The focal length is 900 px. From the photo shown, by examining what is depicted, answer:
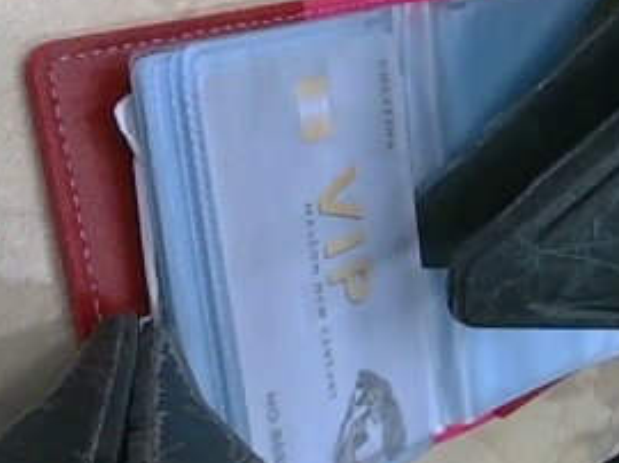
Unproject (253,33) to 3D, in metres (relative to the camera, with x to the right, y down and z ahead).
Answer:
(-0.011, -0.036, 0.163)

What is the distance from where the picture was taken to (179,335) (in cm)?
14.9

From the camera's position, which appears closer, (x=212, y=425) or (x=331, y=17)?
(x=212, y=425)

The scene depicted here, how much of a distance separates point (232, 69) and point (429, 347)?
0.075 m

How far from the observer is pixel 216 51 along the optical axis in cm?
14.3

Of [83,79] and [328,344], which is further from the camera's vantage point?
[328,344]

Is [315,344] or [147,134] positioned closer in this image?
[147,134]

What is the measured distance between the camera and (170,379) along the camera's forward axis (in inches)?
4.46

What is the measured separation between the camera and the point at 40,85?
5.37 inches

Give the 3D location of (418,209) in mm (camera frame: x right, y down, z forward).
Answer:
(21, -5, 186)

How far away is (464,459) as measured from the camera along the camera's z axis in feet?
0.740

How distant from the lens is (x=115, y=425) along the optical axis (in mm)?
97

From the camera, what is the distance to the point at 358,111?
0.549 ft

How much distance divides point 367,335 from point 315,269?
2.0cm

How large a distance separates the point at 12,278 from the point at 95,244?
0.57 inches

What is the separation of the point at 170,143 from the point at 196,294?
0.084 feet

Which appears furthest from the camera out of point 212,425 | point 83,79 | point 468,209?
point 468,209

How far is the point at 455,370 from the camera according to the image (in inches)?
7.60

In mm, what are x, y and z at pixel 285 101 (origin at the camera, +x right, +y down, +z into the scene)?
(-4, -22, 153)

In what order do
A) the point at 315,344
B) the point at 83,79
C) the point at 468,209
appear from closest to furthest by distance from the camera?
the point at 83,79, the point at 315,344, the point at 468,209

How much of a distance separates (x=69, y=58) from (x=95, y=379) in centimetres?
5.5

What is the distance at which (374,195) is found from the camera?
0.174m

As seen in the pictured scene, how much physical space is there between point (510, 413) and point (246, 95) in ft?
0.418
